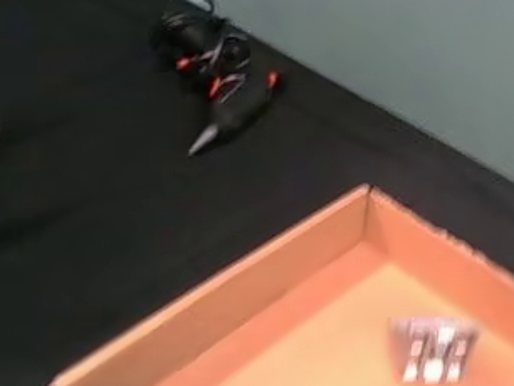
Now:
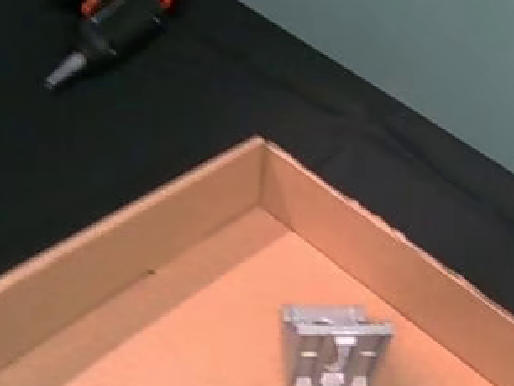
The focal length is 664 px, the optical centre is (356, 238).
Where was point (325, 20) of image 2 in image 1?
[388, 85]
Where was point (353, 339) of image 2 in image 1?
[447, 343]
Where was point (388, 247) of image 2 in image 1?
[470, 270]
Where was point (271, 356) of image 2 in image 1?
[382, 356]
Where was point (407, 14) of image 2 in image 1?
[463, 76]
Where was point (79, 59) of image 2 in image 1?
[212, 131]
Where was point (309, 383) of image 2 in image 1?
[415, 376]
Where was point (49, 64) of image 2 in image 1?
[190, 136]
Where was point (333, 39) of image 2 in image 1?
[396, 100]
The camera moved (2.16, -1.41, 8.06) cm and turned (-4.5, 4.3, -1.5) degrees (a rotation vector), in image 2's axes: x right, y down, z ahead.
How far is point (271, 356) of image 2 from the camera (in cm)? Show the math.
Match in image 1: (382, 356)
Lens distortion: small
Without the rotation = (382, 356) rotated by (4.5, -4.3, 1.5) degrees = (330, 303)
Parallax in x = 330 - 271 = 59 px
Pixels from centre = 330 - 356 = -26 px
Depth = (focal length * move right - pixels from centre * move ahead) / parallax = (664 * 2.16 - (-26) * 8.06) / 59 = (1434.24 - (-209.56)) / 59 = 1643.8 / 59 = 27.9 cm
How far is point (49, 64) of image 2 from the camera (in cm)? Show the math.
Match in image 1: (190, 136)
Lens distortion: small
Without the rotation = (190, 136) rotated by (4.5, -4.3, 1.5) degrees = (136, 74)
Parallax in x = 136 - 49 = 87 px
Pixels from centre = 136 - 356 = -220 px
Depth = (focal length * move right - pixels from centre * move ahead) / parallax = (664 * 2.16 - (-220) * 8.06) / 87 = (1434.24 - (-1773.2)) / 87 = 3207.44 / 87 = 36.9 cm
